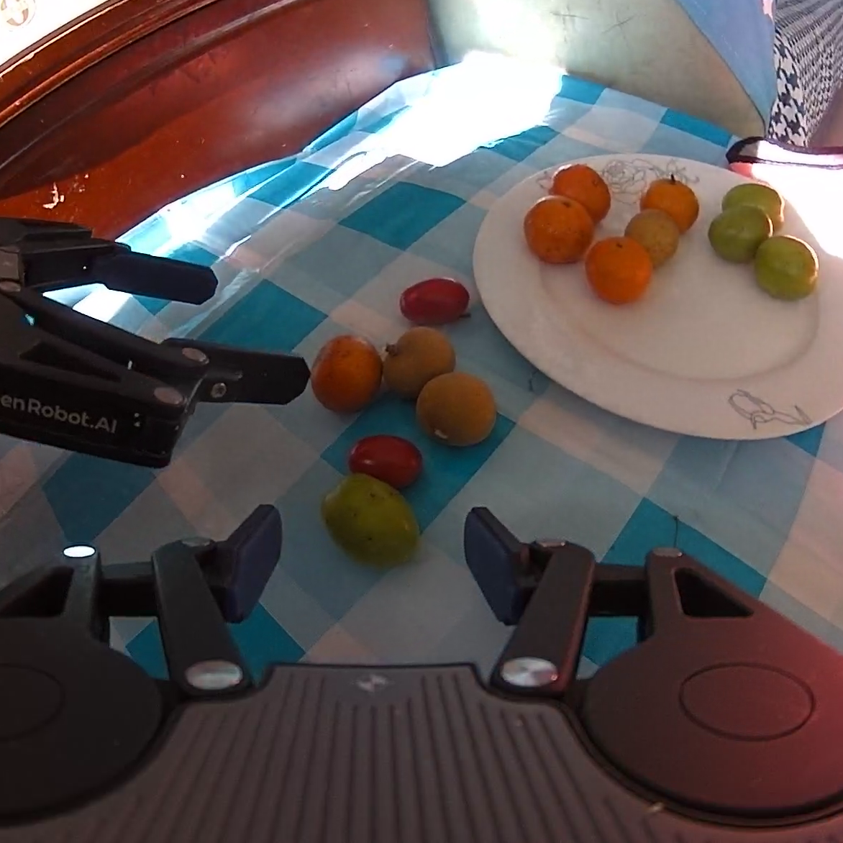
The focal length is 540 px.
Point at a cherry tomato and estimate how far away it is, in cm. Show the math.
Position in the image: (387, 458)
Edges: (353, 447), (420, 470)
Span in pixels = sqrt((420 - 353)^2 + (470 - 447)^2) = 71 px
Real span ≈ 2.6 cm
Depth = focal length * real span / span in pixels = 540 * 2.6 / 71 = 19.8 cm
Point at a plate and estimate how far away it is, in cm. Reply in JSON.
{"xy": [707, 357], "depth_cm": 18.6}
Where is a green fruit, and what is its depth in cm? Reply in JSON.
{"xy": [367, 516], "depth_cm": 15.3}
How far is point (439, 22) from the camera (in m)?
0.431
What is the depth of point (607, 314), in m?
0.213
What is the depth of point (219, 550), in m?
0.099
